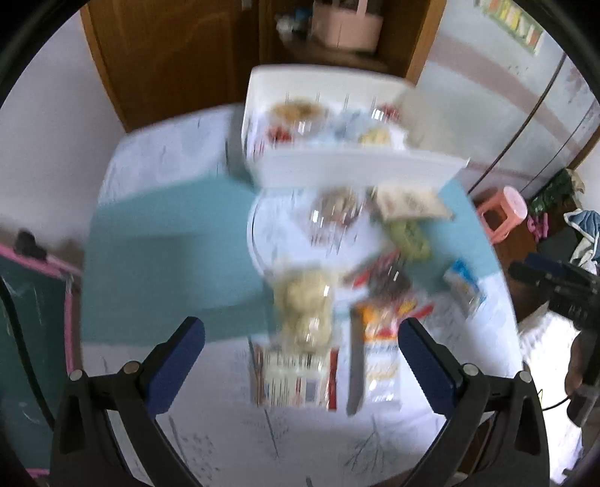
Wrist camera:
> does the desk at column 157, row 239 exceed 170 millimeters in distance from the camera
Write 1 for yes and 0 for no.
1
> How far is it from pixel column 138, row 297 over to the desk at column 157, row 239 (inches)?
Estimated: 3.1 inches.
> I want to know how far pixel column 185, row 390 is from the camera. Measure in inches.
Estimated at 7.6 inches.
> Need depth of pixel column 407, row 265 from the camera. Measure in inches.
Its depth is about 10.4 inches.
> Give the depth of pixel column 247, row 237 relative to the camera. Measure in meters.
Estimated at 0.268 meters.
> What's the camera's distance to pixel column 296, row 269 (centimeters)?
Around 25.5 centimeters.
